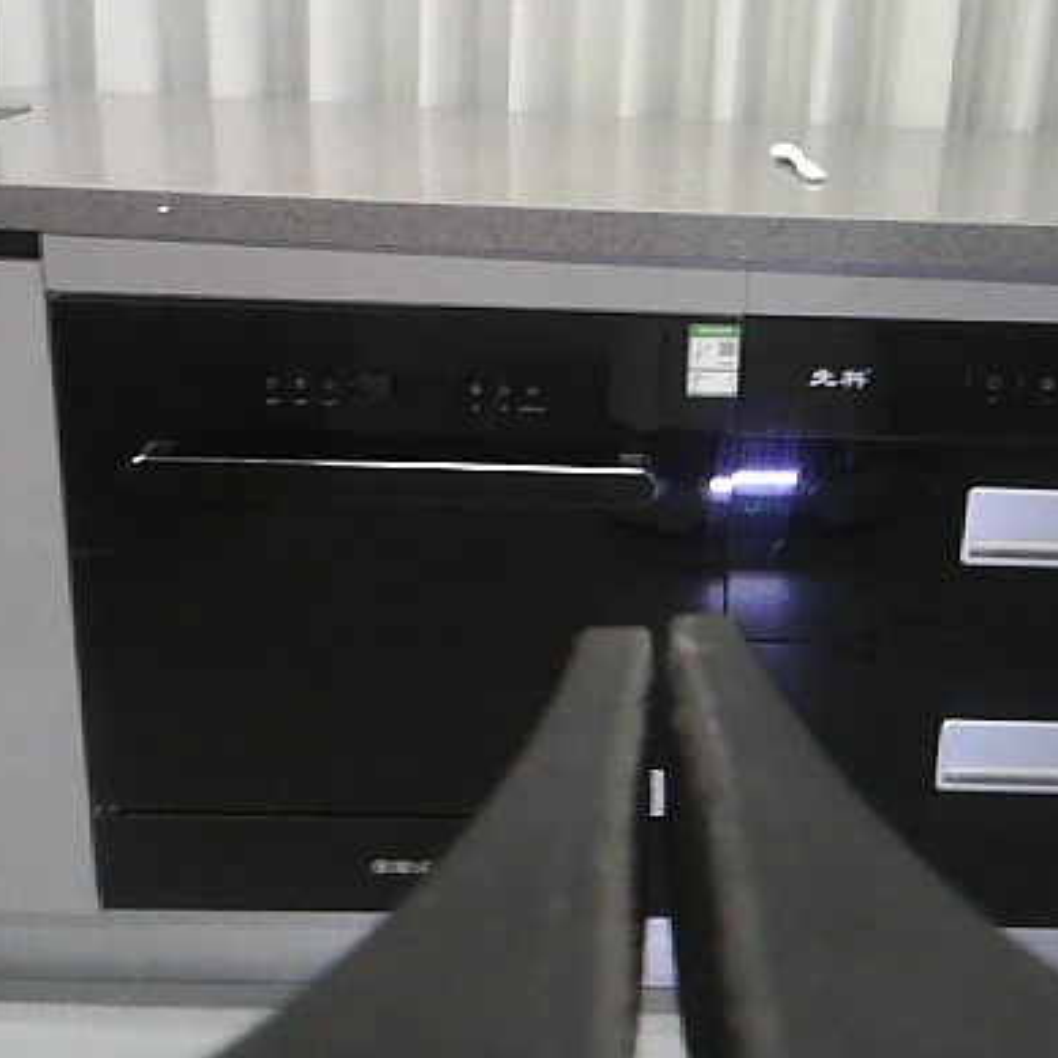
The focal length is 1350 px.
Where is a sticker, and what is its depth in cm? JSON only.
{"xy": [713, 341], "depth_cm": 115.8}
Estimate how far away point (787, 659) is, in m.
1.25
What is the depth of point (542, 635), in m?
1.24
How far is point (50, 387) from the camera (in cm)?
115.1
